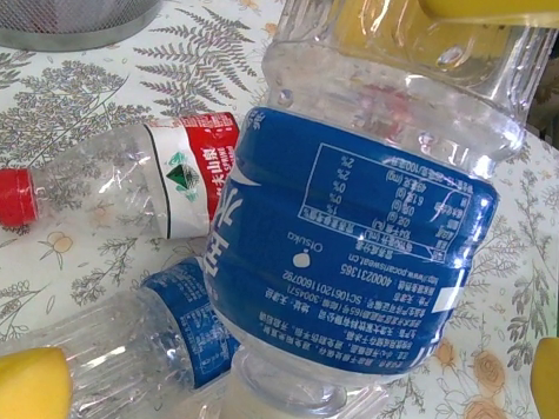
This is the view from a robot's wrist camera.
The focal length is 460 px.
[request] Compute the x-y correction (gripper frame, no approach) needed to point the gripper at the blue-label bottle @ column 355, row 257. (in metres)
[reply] 0.011 m right, 0.024 m up
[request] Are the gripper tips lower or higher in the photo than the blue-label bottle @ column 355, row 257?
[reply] lower
